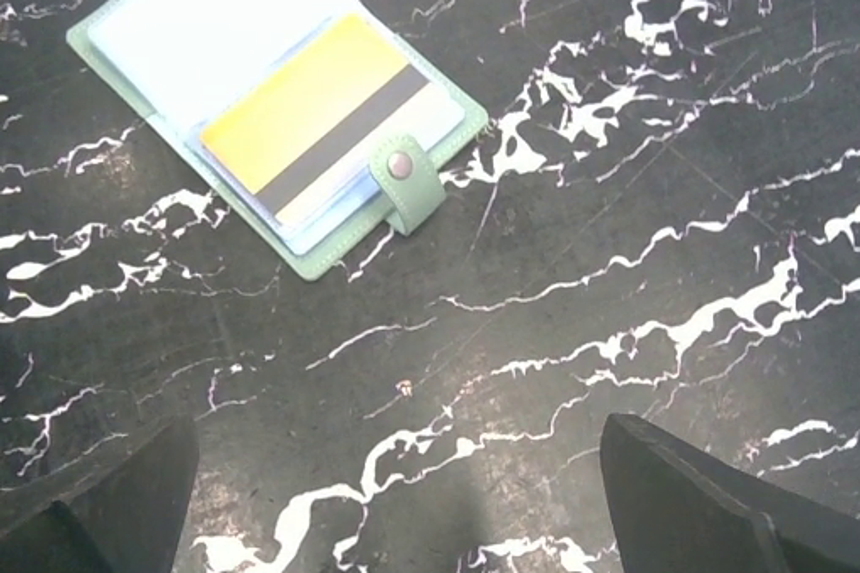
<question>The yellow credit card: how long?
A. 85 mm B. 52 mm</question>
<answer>A.</answer>
